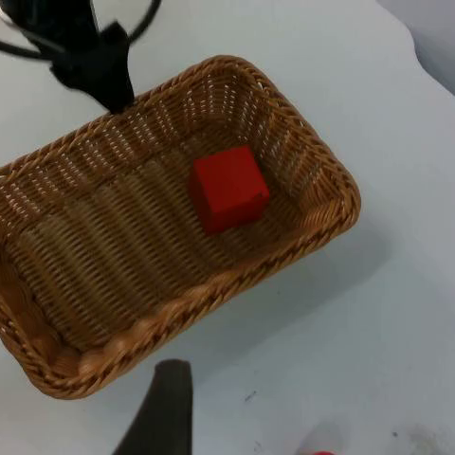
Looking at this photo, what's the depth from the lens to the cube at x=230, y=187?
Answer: It's 46.8 centimeters away.
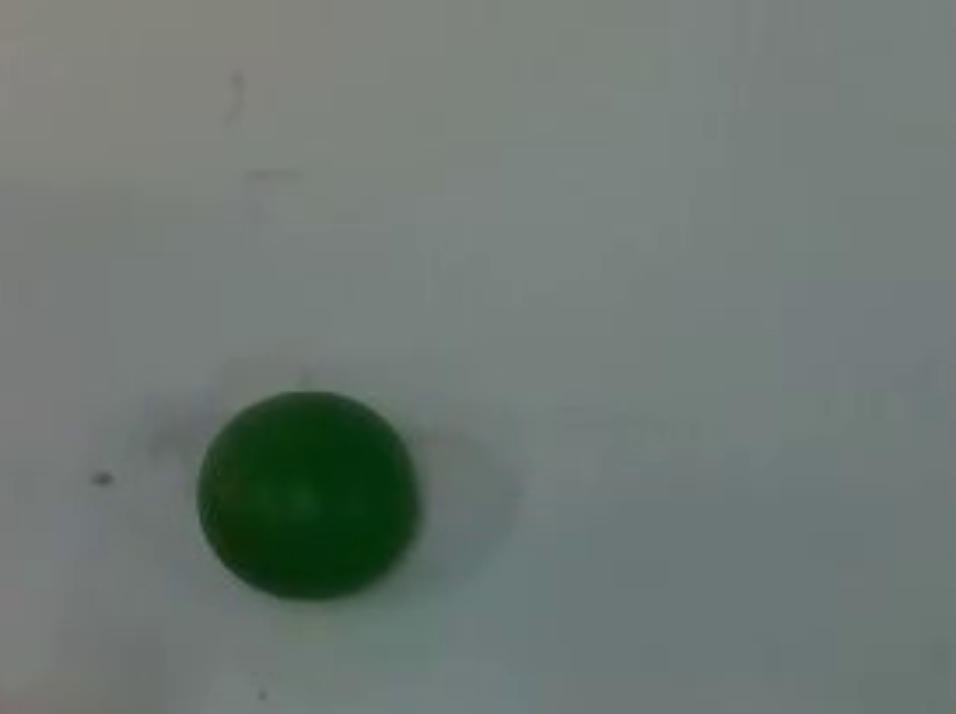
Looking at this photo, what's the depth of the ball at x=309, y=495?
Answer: It's 43.1 centimeters away.
